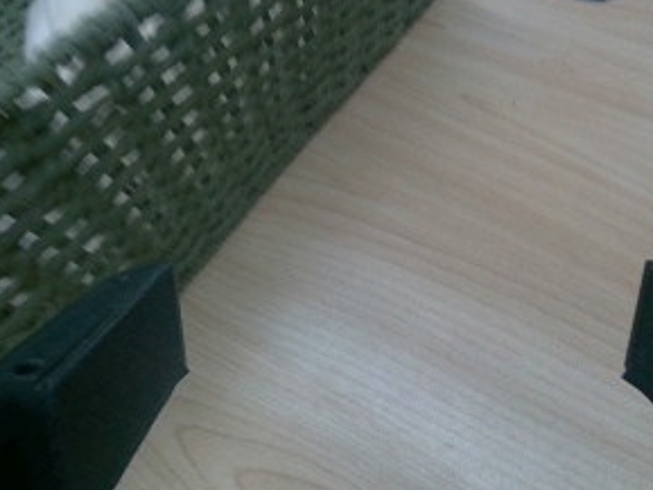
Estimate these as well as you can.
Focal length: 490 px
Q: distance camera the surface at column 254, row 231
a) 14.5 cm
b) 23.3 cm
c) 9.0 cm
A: b) 23.3 cm
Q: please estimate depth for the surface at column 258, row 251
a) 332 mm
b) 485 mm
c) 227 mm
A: c) 227 mm
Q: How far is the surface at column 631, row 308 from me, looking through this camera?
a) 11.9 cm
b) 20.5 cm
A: b) 20.5 cm
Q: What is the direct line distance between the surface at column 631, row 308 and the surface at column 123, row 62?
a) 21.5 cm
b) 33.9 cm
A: a) 21.5 cm
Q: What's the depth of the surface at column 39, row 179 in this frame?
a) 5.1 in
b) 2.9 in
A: a) 5.1 in
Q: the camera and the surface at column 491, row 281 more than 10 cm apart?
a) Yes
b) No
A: a) Yes
